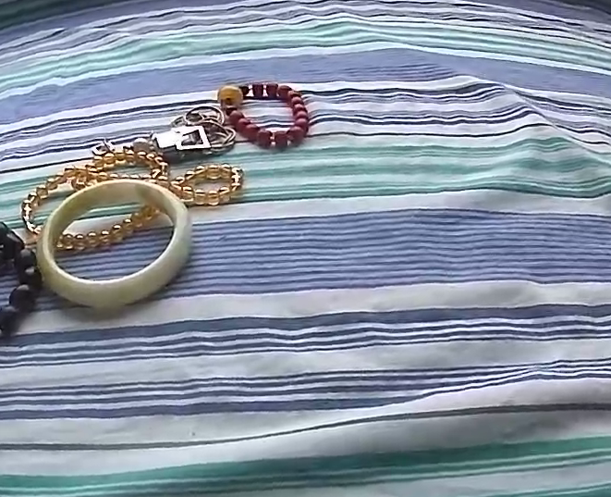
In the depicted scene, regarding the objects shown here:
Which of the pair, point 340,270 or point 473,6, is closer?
point 340,270

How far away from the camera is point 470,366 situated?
25.6cm

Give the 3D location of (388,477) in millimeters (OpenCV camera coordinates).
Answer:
(37, 87, 214)

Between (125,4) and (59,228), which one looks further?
(125,4)

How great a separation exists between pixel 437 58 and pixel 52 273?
38.6 centimetres

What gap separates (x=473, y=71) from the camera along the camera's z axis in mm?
484

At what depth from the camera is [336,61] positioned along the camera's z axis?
48.4cm

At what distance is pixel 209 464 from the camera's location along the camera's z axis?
21.3 cm

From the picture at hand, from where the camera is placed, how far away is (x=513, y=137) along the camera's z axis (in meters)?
0.401

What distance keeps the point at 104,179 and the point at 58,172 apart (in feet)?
0.147

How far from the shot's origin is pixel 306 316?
274 mm

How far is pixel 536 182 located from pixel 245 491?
0.278 m

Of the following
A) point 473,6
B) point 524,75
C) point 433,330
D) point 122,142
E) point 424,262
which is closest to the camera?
point 433,330

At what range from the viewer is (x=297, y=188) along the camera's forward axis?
348 millimetres

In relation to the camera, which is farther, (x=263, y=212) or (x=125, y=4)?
(x=125, y=4)

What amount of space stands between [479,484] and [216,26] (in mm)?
492

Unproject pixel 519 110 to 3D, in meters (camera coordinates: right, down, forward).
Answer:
(0.173, -0.114, 0.421)

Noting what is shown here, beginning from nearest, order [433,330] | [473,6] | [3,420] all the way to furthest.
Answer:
[3,420], [433,330], [473,6]

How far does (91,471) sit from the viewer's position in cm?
20.9

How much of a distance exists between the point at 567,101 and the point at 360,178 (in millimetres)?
250

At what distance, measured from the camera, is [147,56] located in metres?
0.504

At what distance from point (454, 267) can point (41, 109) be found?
0.352m

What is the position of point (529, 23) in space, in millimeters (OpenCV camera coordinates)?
(278, -274, 608)
